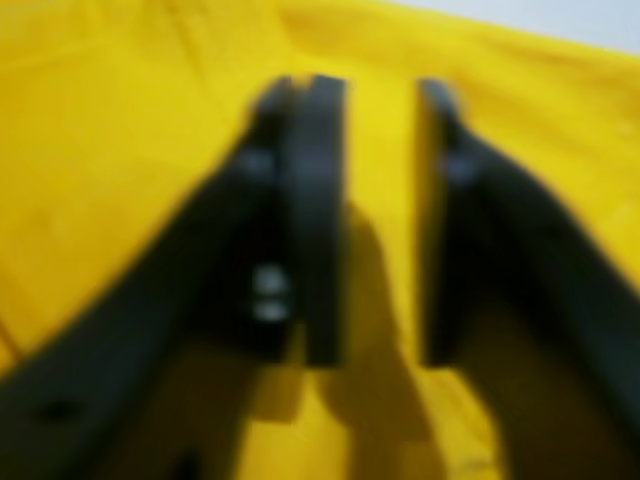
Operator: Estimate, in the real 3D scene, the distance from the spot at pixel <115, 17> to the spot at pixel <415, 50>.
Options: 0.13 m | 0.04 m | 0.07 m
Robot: 0.07 m
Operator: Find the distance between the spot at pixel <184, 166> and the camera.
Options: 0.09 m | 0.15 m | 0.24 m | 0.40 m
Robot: 0.15 m
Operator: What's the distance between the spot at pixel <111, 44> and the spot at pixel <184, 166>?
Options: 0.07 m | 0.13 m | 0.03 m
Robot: 0.03 m
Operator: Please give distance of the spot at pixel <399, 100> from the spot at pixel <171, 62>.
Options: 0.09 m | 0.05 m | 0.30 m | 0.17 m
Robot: 0.05 m
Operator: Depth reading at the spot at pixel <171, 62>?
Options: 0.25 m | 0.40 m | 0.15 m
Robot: 0.15 m
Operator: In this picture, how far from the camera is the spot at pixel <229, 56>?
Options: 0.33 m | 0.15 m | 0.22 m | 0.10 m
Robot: 0.15 m
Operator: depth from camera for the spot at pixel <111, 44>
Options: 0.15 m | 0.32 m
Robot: 0.15 m
